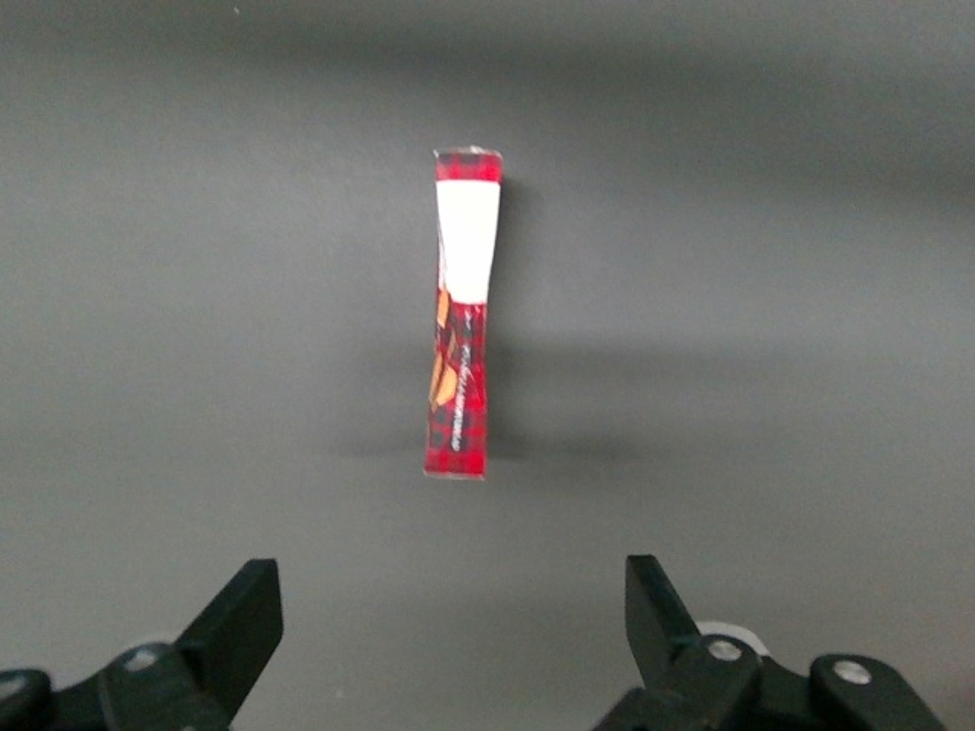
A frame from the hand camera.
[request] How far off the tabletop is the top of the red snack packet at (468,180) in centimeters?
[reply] 10 cm
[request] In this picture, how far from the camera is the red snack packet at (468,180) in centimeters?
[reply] 36 cm
